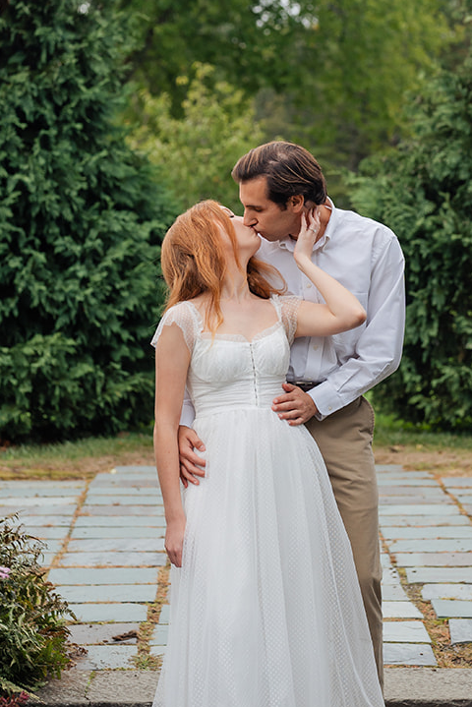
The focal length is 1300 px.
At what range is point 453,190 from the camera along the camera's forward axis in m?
9.50

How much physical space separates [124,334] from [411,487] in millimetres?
2692

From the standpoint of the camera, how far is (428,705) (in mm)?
4122

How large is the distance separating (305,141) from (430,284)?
14704 mm

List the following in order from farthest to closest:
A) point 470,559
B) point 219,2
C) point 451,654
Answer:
point 219,2, point 470,559, point 451,654

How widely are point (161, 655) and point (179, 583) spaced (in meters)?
1.08

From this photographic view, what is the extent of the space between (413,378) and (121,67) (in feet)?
10.4

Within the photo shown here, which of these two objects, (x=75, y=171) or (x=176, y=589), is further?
(x=75, y=171)

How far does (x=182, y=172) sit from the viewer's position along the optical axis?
15.1 meters

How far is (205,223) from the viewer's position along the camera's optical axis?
3.51 metres

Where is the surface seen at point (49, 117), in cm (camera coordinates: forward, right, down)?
(915, -132, -167)

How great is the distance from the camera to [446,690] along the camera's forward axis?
4.17 meters

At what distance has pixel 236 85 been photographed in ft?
67.0

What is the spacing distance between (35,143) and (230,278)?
5861mm

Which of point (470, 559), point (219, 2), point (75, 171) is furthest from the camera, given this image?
point (219, 2)

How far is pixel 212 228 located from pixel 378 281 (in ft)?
1.77

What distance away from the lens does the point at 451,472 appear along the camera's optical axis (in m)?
8.02

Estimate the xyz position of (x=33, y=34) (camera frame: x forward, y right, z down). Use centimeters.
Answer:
(917, -144, -227)

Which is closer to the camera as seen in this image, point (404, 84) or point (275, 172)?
point (275, 172)

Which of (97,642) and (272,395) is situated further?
(97,642)

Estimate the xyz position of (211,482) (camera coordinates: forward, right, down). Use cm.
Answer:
(348, -6, 33)

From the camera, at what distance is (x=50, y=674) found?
4306 millimetres

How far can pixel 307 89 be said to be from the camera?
20.9m
